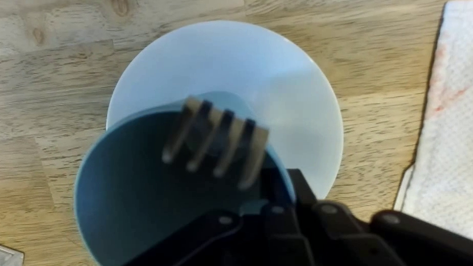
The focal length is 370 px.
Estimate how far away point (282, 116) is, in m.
0.273
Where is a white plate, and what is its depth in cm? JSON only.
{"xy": [216, 56], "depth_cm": 26.2}
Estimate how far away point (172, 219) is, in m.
0.210
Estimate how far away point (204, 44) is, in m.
0.259
